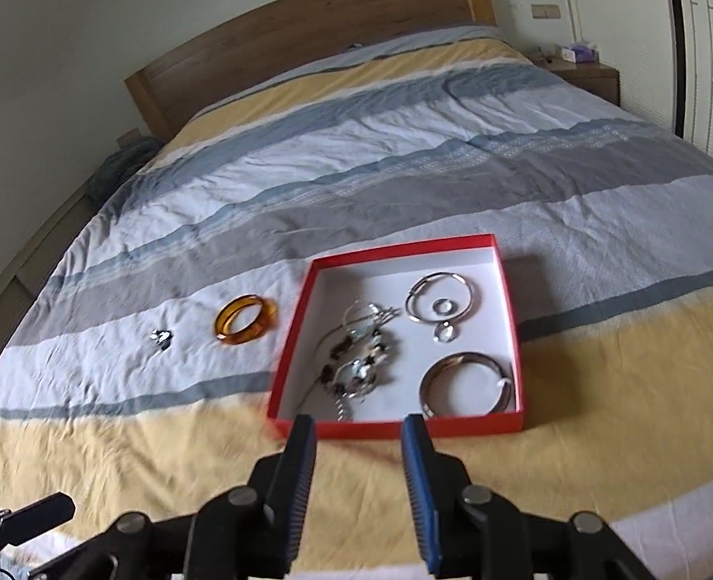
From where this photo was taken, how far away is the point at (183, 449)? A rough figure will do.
Approx. 32 cm
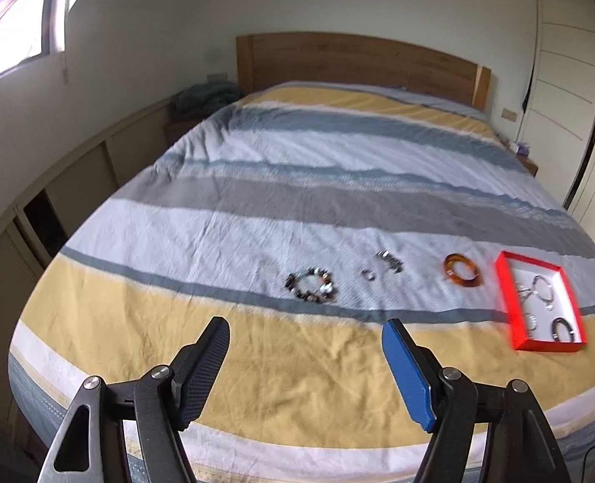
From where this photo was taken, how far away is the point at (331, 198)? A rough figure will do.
Approx. 57 cm
